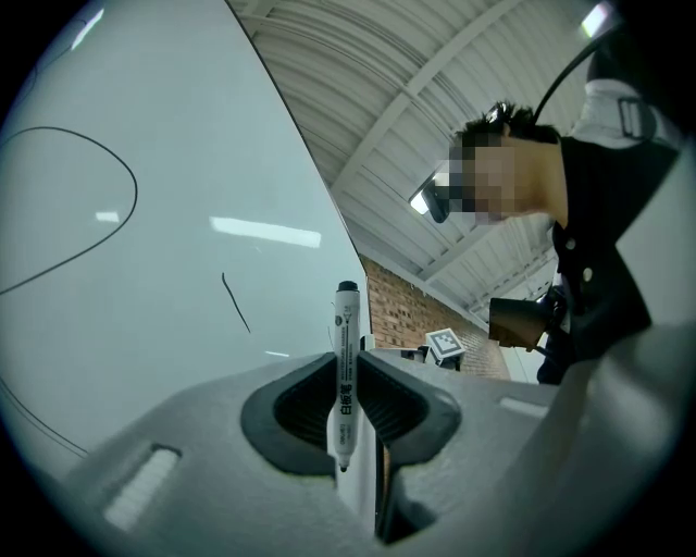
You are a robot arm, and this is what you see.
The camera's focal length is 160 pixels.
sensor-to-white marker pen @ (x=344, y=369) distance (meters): 0.093
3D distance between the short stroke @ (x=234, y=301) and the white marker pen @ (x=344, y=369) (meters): 0.098
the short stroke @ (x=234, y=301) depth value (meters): 0.114
